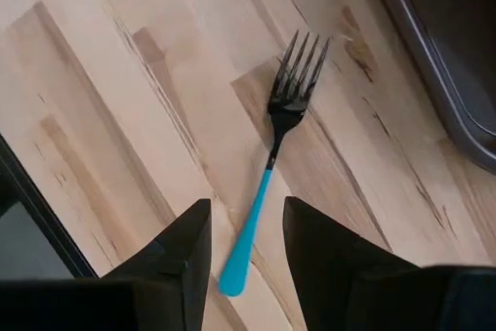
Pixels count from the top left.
Looking at this frame, how far are the fingertips from the blue-handled fork @ (273,165) (cm)? -> About 13.1cm.
